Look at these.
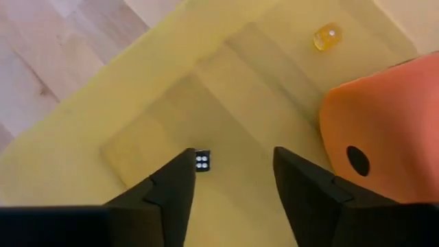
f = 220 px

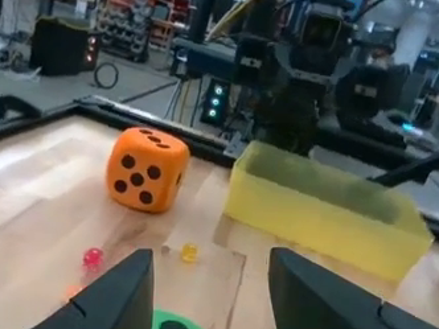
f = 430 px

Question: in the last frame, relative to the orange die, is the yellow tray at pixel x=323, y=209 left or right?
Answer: right

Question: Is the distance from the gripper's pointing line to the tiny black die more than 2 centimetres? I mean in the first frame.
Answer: yep

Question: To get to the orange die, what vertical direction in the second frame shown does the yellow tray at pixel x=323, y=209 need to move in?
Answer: up

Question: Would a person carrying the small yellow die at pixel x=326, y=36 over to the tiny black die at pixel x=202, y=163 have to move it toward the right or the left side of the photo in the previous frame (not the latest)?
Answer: left

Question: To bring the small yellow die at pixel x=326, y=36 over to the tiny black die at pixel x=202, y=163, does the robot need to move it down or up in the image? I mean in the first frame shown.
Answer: down

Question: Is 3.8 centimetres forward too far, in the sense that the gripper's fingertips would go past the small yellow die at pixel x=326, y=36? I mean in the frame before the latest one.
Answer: nope

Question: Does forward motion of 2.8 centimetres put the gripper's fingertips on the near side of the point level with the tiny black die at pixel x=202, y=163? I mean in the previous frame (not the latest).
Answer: yep

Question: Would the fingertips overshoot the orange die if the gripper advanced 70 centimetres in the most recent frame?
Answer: yep

